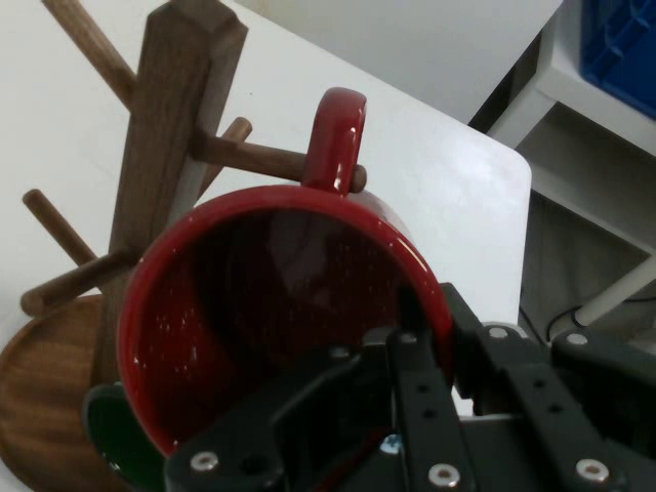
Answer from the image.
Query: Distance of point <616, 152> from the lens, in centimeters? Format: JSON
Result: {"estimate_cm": 145.7}
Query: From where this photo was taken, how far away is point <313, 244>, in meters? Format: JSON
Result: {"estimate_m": 0.229}
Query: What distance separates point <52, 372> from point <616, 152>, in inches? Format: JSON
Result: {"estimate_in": 54.6}
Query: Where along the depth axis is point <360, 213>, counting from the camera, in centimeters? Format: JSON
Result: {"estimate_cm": 16.6}
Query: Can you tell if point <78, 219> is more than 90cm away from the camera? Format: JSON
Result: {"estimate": false}
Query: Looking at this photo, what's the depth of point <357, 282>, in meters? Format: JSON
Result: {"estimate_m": 0.230}
